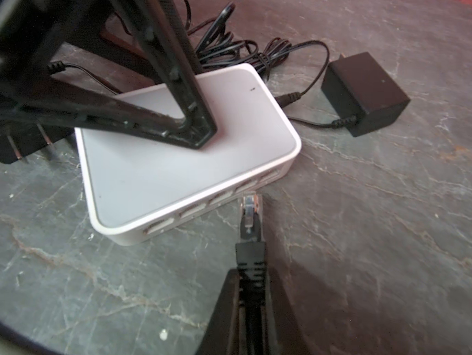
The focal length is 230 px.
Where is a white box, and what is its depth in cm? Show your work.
Position in the image: (153, 184)
Opposite edges: (85, 195), (281, 109)
Span in the image = sqrt((281 - 85)**2 + (195 - 109)**2) = 214 px
True span ~ 10.2 cm
Distance from the camera = focal length * true span / span in the image = 230 * 10.2 / 214 = 11.0 cm
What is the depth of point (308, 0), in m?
0.273
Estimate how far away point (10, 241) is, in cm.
10.5
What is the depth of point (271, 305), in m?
0.073
